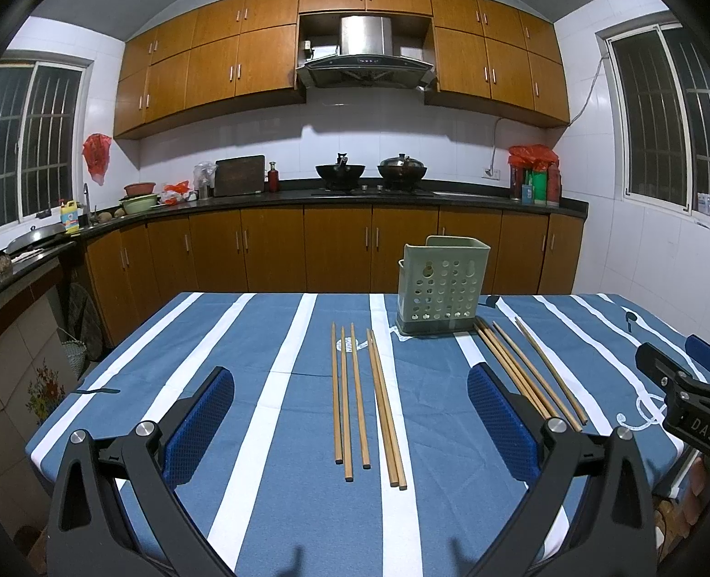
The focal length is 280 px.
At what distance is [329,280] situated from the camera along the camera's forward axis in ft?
5.504

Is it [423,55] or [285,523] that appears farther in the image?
[423,55]

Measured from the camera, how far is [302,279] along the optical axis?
66.00 inches

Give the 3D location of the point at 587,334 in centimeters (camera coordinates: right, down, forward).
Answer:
(45.6, 9.2, 40.6)

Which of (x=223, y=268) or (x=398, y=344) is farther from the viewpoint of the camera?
(x=223, y=268)

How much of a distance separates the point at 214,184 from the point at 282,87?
944mm

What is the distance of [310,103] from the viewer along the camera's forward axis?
1778 millimetres

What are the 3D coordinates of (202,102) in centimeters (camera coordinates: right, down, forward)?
(-105.3, -128.8, 141.5)

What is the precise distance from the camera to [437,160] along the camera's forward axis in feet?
6.343

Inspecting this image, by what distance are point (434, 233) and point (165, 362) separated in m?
1.503

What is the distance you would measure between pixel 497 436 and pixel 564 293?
7.333 feet

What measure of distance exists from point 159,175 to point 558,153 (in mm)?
3448

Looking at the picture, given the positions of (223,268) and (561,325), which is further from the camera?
(223,268)

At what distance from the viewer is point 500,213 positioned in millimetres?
1518

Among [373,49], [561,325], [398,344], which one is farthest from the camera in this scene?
[373,49]

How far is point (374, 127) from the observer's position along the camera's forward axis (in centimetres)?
185.2

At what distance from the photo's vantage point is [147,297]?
1.580 m

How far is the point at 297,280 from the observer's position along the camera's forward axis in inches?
66.00

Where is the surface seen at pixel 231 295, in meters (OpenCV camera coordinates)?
(-0.264, 0.015, 0.565)

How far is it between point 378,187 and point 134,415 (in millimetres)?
1656

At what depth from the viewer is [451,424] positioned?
262mm

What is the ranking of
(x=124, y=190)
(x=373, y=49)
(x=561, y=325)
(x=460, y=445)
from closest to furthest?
(x=460, y=445), (x=561, y=325), (x=373, y=49), (x=124, y=190)

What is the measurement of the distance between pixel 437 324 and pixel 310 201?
1.256 m
